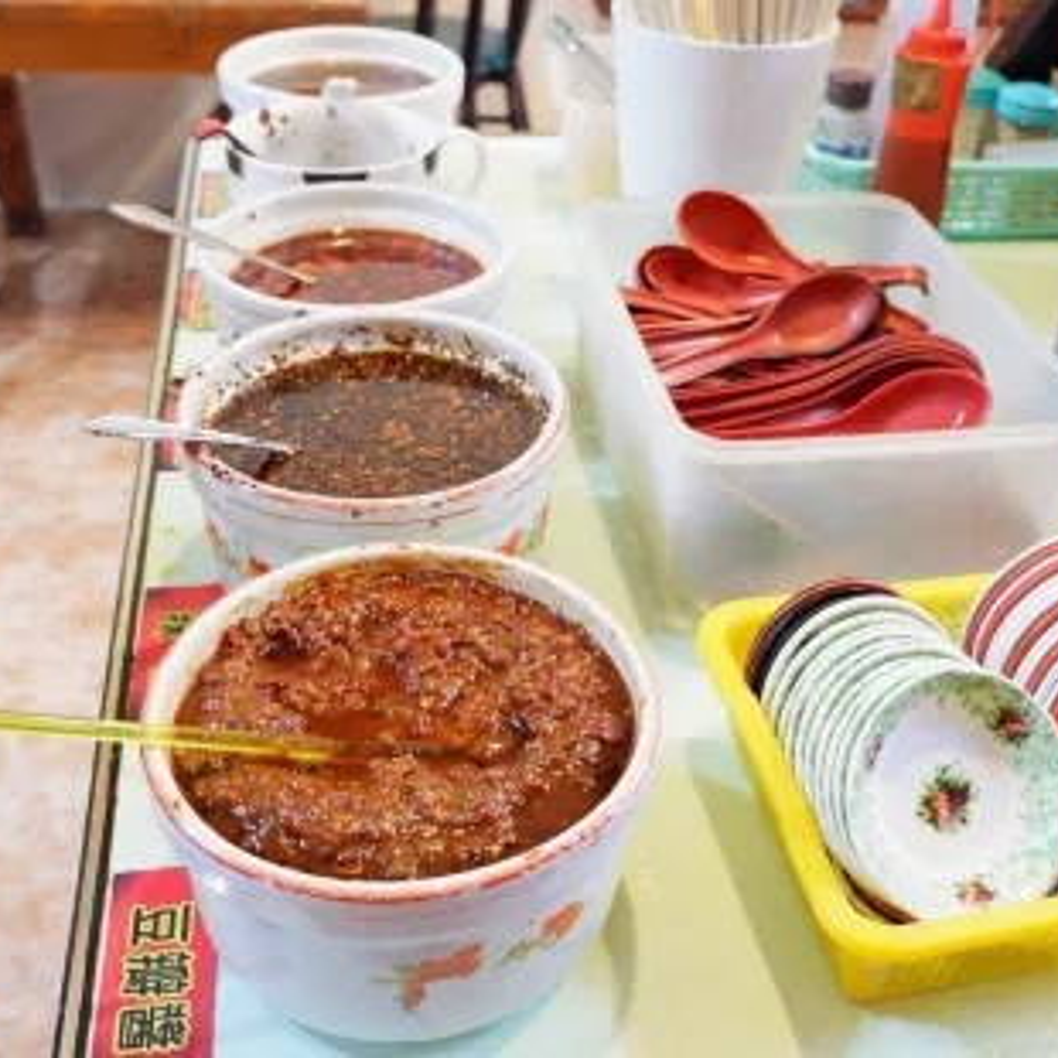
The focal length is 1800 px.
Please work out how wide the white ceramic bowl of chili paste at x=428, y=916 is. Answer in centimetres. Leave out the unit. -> 17.5
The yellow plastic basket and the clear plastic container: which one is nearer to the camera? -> yellow plastic basket
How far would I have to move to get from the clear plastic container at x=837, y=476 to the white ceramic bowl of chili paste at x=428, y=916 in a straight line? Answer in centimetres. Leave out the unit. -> 34.9
